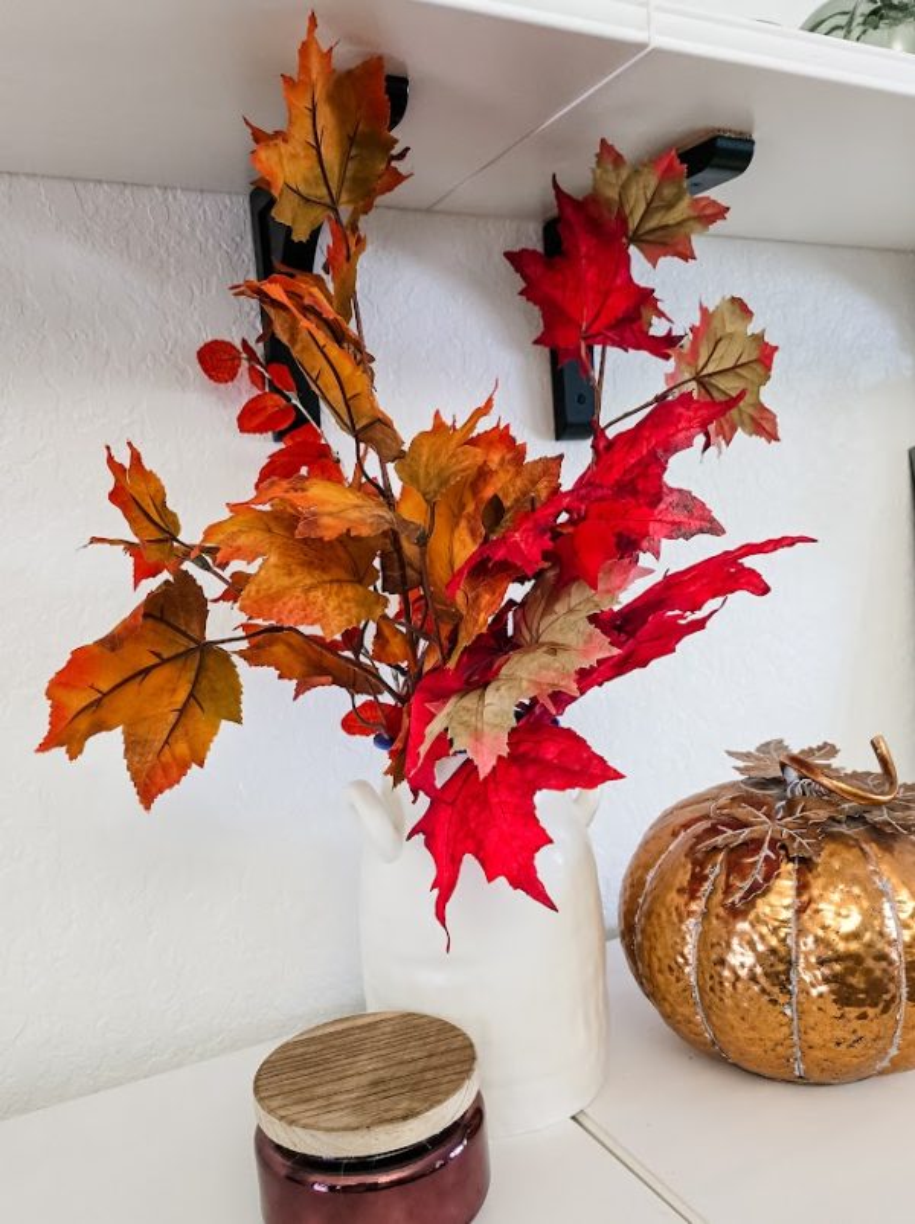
Prompt: What's the camera's distance to the white ceramic vase at (493, 956)? Reply in plain English.
Response: 91.2 cm or so.

Prompt: How far does the camera sit from the red maple leaf at (676, 612)? Reply in plain English.
Response: Estimated at 91.9 cm.

Prompt: Checking: how far is the red maple leaf at (676, 612) from the orange maple leaf at (148, 691)? Reply in plain English.
Response: Roughly 29.2 cm in a straight line.

Prompt: Give an estimate of the distance between the white ceramic vase at (493, 956) and the wooden jar lid at (366, 1084). Reply in plain English.
Response: My estimate is 10.7 cm.

Prompt: Is distance camera to the orange maple leaf at (148, 691) smaller than 200 cm? True or false?
Response: True.

Prompt: i need the depth for the spot at pixel (136, 694)
Reply in plain English.
Response: Depth: 85.4 cm.

Prompt: For the log: distance between the spot at pixel (134, 691) and the spot at pixel (136, 694)? Reply in plain English.
Response: Somewhere around 0.2 cm.

Prompt: How far off is the wooden jar lid at (366, 1084) from whoever took this picture? Reply in plain English.
Response: 84.6 cm, roughly.

